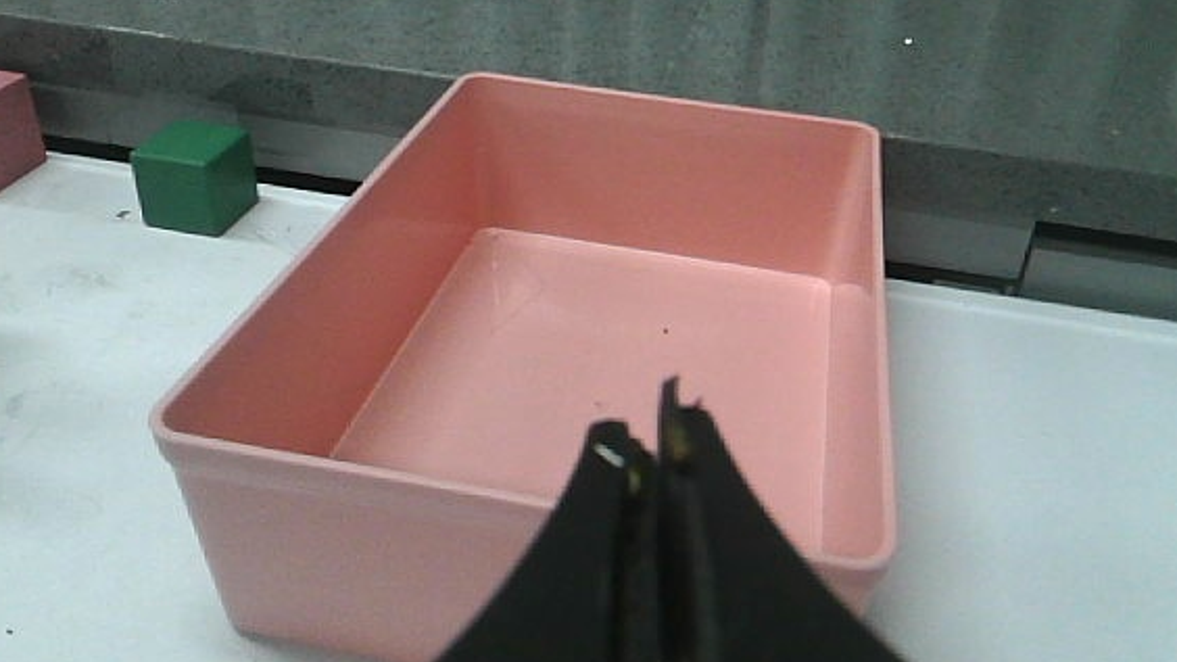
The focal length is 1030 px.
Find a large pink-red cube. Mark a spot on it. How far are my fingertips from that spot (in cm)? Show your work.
Where the fingertips would meet: pixel (660, 496), depth ≈ 11.7 cm
Large pink-red cube: pixel (7, 138), depth ≈ 64.1 cm
Ahead = object depth − fingertip depth = 64.1 − 11.7 = 52.4 cm
Right of the fingertips ≈ -39.0 cm
Down from the fingertips ≈ -7.8 cm
Straight-line distance = √(ahead² + right² + down²) = √(52.4² + (-39.0)² + (-7.8)²) = 65.8 cm
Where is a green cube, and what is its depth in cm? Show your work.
Location: (193, 170)
Edge pixels: (194, 122), (194, 232)
Apparent span = 232 − 122 = 110 px
Actual span ≈ 6.7 cm
Depth = focal length × actual span ÷ apparent span = 1030 × 6.7 ÷ 110 = 62.7 cm
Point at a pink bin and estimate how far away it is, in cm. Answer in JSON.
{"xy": [564, 247], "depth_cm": 61.4}
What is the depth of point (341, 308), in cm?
44.8
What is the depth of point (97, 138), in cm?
68.3
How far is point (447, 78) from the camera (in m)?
0.607
